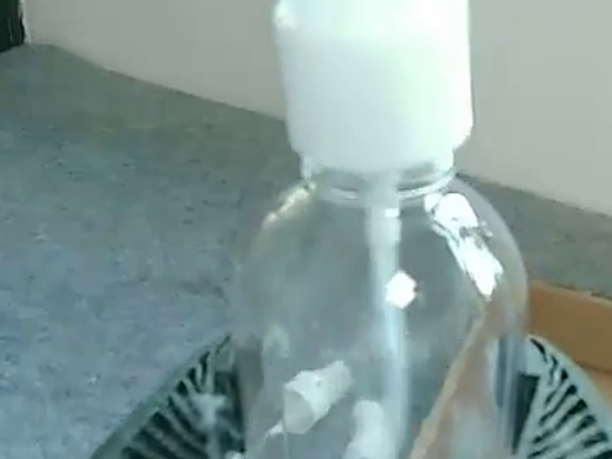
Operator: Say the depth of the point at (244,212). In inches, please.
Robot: 19.4 inches.
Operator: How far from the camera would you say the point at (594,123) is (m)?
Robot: 0.465 metres.
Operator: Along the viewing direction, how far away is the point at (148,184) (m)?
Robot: 0.530 metres.
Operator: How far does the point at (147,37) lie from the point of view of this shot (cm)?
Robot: 67.9 centimetres.
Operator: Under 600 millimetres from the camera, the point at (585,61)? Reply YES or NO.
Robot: YES.
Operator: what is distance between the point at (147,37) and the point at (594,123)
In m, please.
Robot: 0.398 metres.
